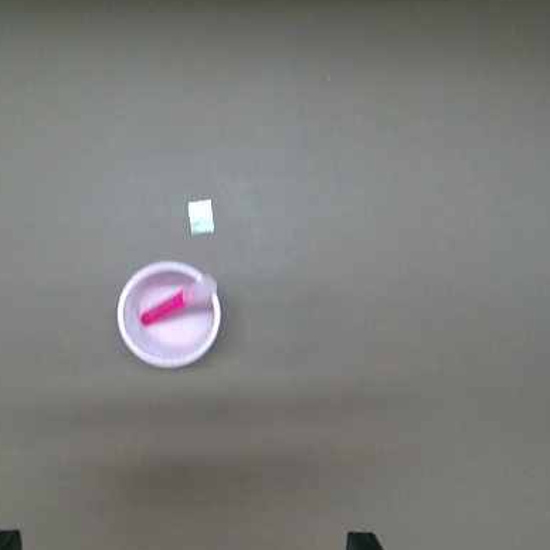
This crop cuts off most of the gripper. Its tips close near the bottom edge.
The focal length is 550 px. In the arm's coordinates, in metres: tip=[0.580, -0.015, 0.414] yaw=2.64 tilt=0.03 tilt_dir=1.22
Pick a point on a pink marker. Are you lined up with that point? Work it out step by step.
Pink marker: at (162, 306)
Where the gripper would land: (210, 349)
Gap right in the image ≈ -0.044 m
Gap up in the image ≈ 0.049 m
Image right, in the arm's axes = (cos(yaw), sin(yaw)) = (cos(2.64), sin(2.64)) = (-0.877, 0.481)
Image up, in the arm's axes = (-sin(yaw), cos(yaw)) = (-0.481, -0.877)
Move = gap right × image right + gap up × image up = -0.044 × (-0.877, 0.481) + 0.049 × (-0.481, -0.877) = (0.015, -0.064) m
Goal = tip + move = (0.580, -0.015) + (0.015, -0.064) = (0.595, -0.079) m
Length of the move = √(0.015² + (-0.064)²) = 0.066 m
Lined up (within 0.02 m)? 0.066 ≥ 0.02, so no
